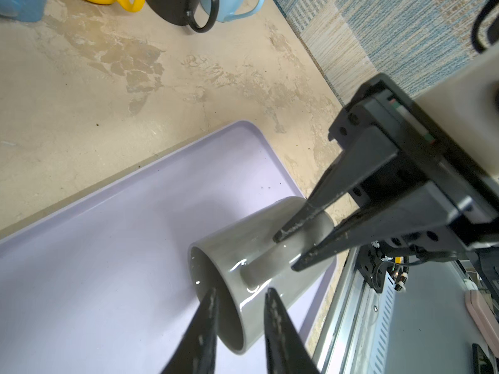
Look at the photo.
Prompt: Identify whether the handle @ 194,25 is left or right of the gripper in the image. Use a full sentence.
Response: To line up with the handle @ 194,25, the gripper must shift left.

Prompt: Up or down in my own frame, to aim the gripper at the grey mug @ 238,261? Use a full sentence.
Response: In gripper coordinates, pointing straight at the grey mug @ 238,261 requires the gripper to move down.

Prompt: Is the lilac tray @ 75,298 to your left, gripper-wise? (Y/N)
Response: Y

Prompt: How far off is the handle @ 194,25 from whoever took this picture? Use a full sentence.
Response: The z-distance from the camera to the handle @ 194,25 is 33.1cm.

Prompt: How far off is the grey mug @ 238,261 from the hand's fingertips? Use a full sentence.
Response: Distance from the claw tips to the grey mug @ 238,261 is estimated at 4.8cm.

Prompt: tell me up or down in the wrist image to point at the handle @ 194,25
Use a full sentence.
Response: Per the wrist feed, pointing the jaws at the handle @ 194,25 needs a move up.

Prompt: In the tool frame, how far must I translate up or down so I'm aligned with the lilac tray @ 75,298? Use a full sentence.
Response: The up/down offset of the lilac tray @ 75,298 from the tool axis, in the gripper's own frame, is 6.2cm down.

